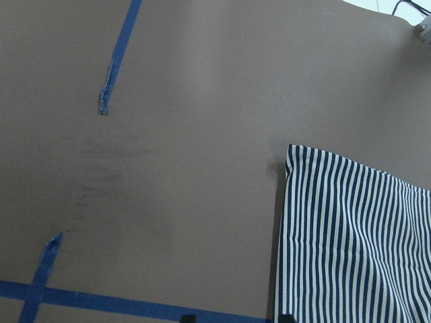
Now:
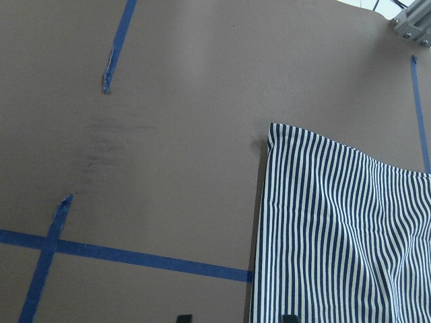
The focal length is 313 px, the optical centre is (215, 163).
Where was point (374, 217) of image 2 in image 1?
[409, 250]
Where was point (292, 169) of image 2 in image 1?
[315, 197]
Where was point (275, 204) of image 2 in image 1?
[296, 239]
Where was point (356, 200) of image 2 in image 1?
[388, 232]
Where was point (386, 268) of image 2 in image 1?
[426, 312]
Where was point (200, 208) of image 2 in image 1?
[209, 245]
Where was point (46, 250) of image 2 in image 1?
[30, 301]
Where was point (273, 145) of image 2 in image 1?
[292, 170]
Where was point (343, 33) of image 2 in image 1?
[365, 41]
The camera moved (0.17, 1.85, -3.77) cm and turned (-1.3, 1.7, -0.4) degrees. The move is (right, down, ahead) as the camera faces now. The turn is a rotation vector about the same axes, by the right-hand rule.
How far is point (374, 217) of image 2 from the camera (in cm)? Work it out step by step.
In image 1: (409, 250)
Lens distortion: small
With the camera's turn undone = (409, 250) rotated by (1.3, -1.7, 0.4) degrees = (395, 242)
Shift in y = 242 − 217 = 25 px
Pixels from centre = 242 − 163 = 79 px
Depth = (focal length × move down − pixels from centre × move ahead) / shift = (313 × 1.85 − 79 × (-3.77)) / 25 = (579.05 − (-297.83)) / 25 = 876.88 / 25 = 35.1 cm
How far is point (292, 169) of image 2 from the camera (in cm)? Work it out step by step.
In image 1: (315, 197)
Lens distortion: small
With the camera's turn undone = (315, 197) rotated by (1.3, -1.7, 0.4) degrees = (304, 190)
Shift in y = 190 − 169 = 21 px
Pixels from centre = 190 − 163 = 27 px
Depth = (focal length × move down − pixels from centre × move ahead) / shift = (313 × 1.85 − 27 × (-3.77)) / 21 = (579.05 − (-101.79)) / 21 = 680.84 / 21 = 32.4 cm
